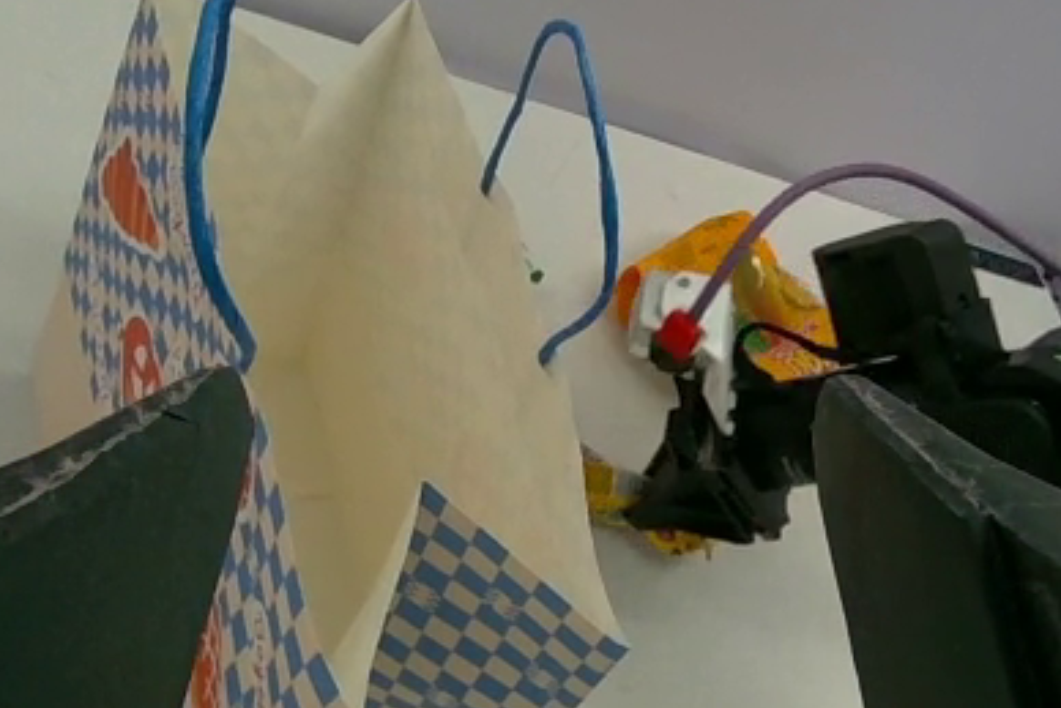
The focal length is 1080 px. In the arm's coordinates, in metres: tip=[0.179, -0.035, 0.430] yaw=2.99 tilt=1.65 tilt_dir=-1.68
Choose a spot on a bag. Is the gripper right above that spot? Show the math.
Bag: at (411, 621)
Going straight down, the gripper lands: below the picture
Offset right in the picture: about 0.050 m
Offset up in the picture: about 0.066 m
Picture right, in the arm's axes = (cos(yaw), sin(yaw)) = (cos(2.99), sin(2.99)) = (-0.989, 0.151)
Picture up, in the arm's axes = (-sin(yaw), cos(yaw)) = (-0.151, -0.989)
Move = offset right * picture right + offset up * picture up = 0.050 * (-0.989, 0.151) + 0.066 * (-0.151, -0.989) = (-0.059, -0.058) m
Target = tip + move = (0.179, -0.035) + (-0.059, -0.058) = (0.120, -0.093) m
Length of the move = sqrt((-0.059)^2 + (-0.058)^2) = 0.083 m
Lined up (within 0.02 m)? 0.083 >= 0.02, so no
